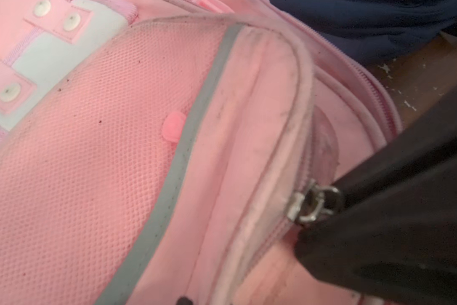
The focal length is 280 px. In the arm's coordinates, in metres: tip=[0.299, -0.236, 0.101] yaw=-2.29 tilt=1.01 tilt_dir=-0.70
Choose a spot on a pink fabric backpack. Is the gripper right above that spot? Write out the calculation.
Pink fabric backpack: pixel (60, 156)
Spot straight below the gripper: (198, 284)
Error right in the picture ≈ -0.065 m
Error up in the picture ≈ 0.052 m
Picture right, in the arm's axes = (cos(yaw), sin(yaw)) = (cos(-2.29), sin(-2.29)) = (-0.659, -0.752)
Picture up, in the arm's axes = (-sin(yaw), cos(yaw)) = (0.752, -0.659)
Move = error right × picture right + error up × picture up = -0.065 × (-0.659, -0.752) + 0.052 × (0.752, -0.659) = (0.082, 0.015) m
Goal = tip + move = (0.299, -0.236) + (0.082, 0.015) = (0.381, -0.221) m
Length of the move = √(0.082² + 0.015²) = 0.083 m
Lined up (within 0.02 m)? 0.083 ≥ 0.02, so no
